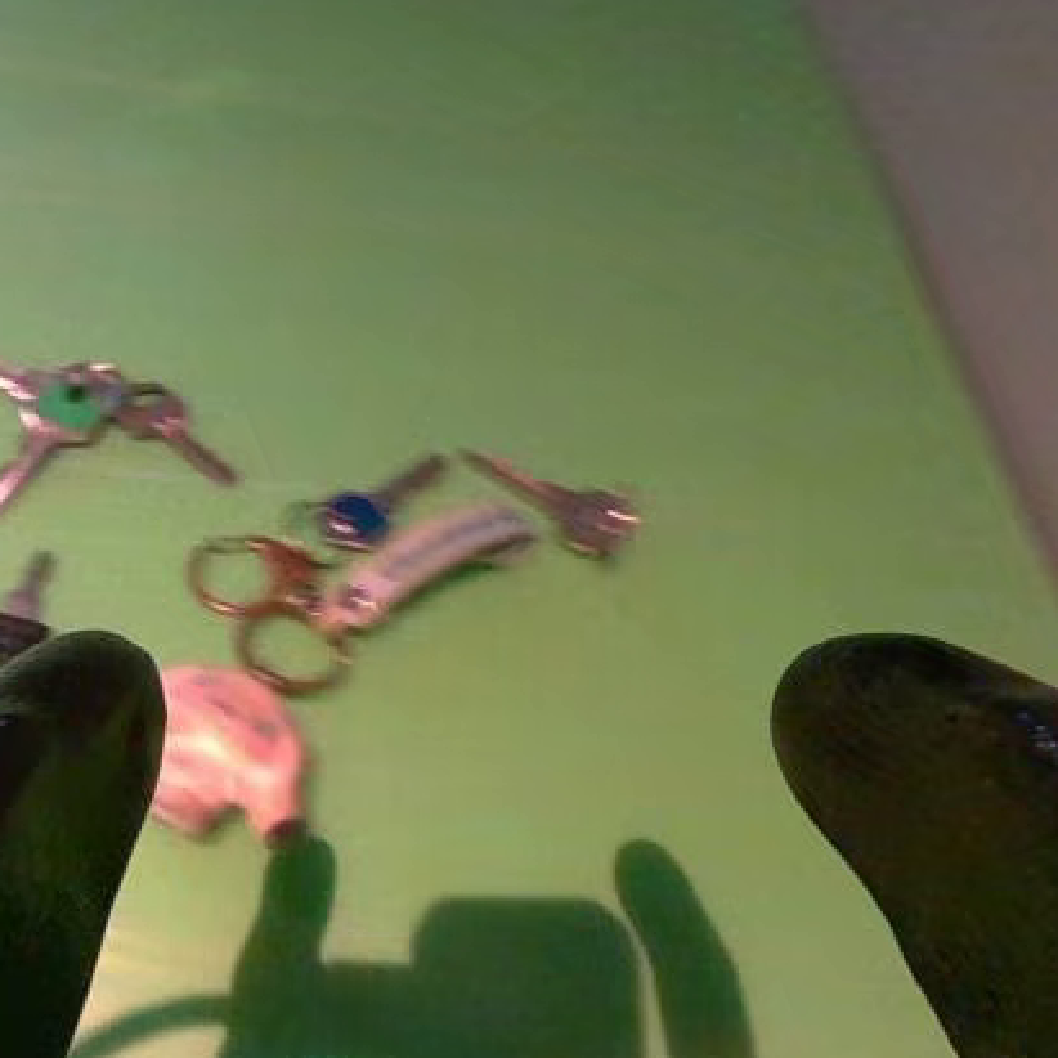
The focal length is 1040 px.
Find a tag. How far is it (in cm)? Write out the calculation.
Pixel: (235, 755)
Endpoints: (228, 808), (239, 672)
Size in pixels = sqrt((239 - 228)^2 + (808 - 672)^2) = 136 px
Real size: about 3.1 cm
Depth = focal length * real size / size in pixels = 1040 * 3.1 / 136 = 23.7 cm
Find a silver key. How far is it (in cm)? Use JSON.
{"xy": [595, 523], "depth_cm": 28.7}
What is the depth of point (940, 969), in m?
0.083
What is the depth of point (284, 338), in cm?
31.3
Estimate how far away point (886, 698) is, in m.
0.087
